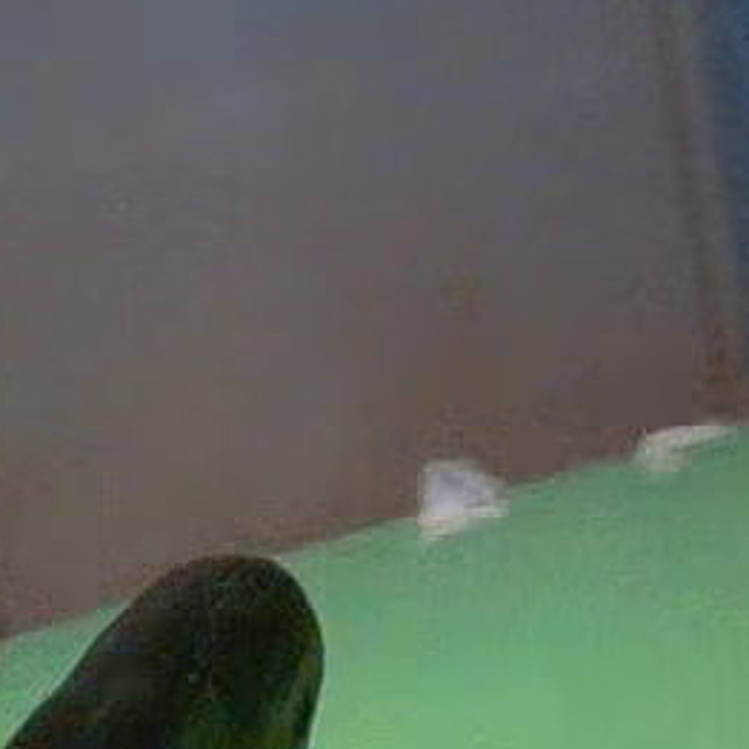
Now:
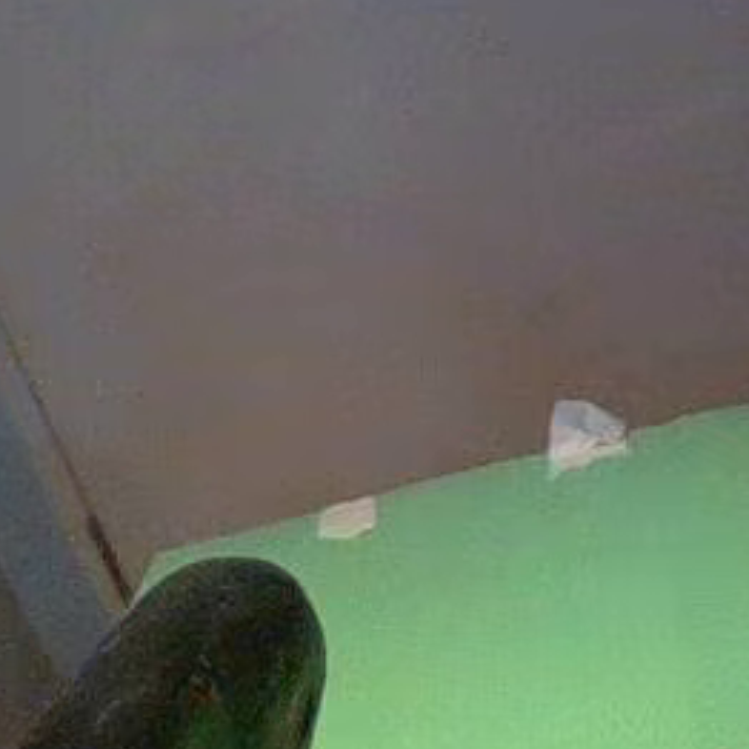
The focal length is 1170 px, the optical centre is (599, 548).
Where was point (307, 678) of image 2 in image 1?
on the gripper
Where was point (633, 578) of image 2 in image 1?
[508, 667]
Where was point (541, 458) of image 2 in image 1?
[412, 523]
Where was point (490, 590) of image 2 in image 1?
[357, 684]
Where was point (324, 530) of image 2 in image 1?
hidden
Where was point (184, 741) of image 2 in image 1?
on the gripper
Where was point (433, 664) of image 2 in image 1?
out of view
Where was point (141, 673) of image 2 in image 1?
on the gripper
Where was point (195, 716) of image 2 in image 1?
on the gripper
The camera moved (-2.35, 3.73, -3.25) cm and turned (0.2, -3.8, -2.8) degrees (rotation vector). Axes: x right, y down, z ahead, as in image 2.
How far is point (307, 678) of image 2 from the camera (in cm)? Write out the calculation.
In image 1: it moves with the camera, so can't triangulate
Depth ≈ 10.0 cm
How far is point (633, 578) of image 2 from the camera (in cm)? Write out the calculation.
In image 1: (508, 667)
Lens distortion: small
Without the rotation = (508, 667) rotated by (-0.2, 3.8, 2.8) degrees = (580, 668)
Disparity in y = 668 - 578 = 90 px
Pixels from centre = 668 - 548 = 120 px
Depth = (focal length · move down - pixels from centre · move ahead) / disparity = (1170 · 3.73 - 120 · (-3.25)) / 90 = (4364.1 - (-390)) / 90 = 4754.1 / 90 = 52.8 cm
